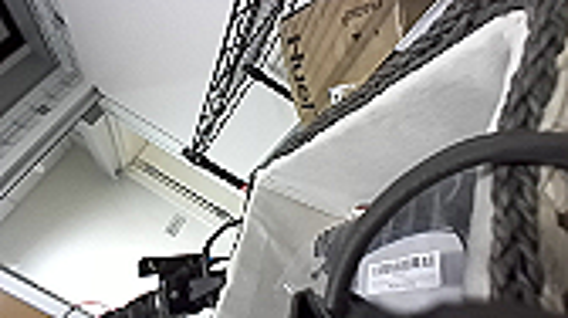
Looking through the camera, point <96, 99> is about 152.8 cm away.
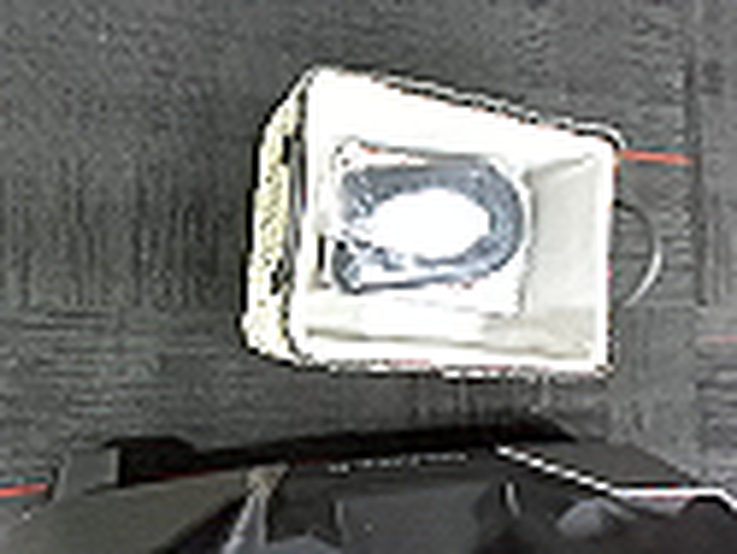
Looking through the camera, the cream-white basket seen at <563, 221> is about 68.7 cm away.
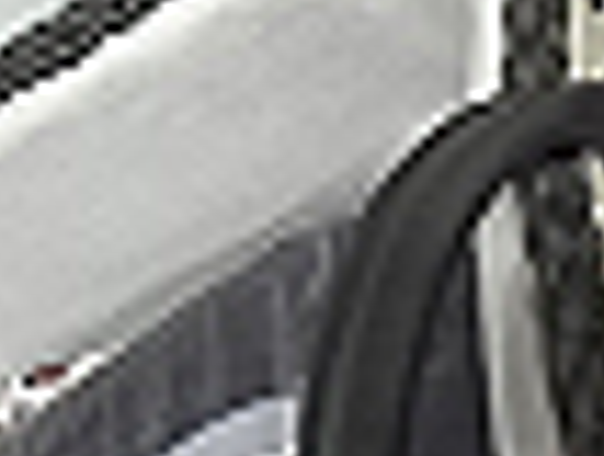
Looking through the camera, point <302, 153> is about 25.2 cm away.
